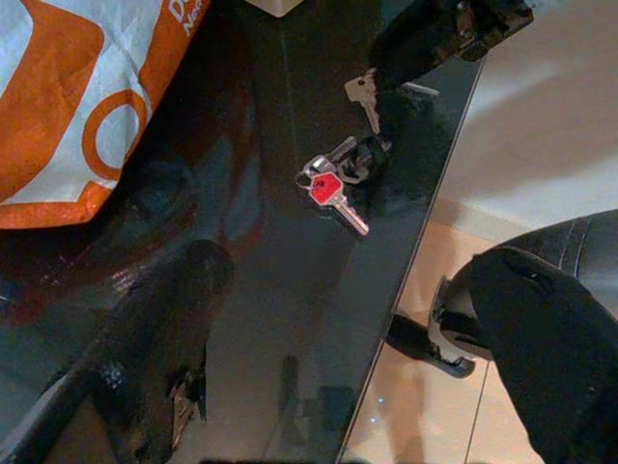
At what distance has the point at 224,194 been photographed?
0.906 feet

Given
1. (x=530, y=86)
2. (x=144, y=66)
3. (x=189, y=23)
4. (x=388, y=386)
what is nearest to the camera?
(x=144, y=66)

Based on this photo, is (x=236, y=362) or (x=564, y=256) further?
(x=564, y=256)

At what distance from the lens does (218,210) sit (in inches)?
10.71

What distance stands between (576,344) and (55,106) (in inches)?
9.50

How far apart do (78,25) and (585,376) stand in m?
0.249

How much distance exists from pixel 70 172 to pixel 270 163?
12.6 cm

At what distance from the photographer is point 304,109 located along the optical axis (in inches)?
11.84

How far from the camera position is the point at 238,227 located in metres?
0.267

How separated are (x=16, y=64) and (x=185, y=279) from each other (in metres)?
0.175

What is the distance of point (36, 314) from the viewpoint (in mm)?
247

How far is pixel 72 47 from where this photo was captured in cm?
20.1

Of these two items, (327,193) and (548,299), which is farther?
(327,193)

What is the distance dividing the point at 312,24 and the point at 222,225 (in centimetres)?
19.5

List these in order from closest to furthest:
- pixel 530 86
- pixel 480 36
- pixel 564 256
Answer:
pixel 480 36 → pixel 564 256 → pixel 530 86

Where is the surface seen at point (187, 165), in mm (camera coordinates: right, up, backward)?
(-91, 48, -285)

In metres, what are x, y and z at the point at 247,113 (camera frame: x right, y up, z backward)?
(-0.050, 0.090, -0.300)

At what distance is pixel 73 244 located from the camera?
0.264 metres

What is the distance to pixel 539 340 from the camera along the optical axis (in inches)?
3.00

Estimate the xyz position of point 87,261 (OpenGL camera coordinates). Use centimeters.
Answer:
(-14.9, -2.0, -26.0)

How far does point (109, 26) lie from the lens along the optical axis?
8.51 inches

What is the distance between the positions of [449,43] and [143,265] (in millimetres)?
234

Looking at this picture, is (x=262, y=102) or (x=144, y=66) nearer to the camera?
(x=144, y=66)
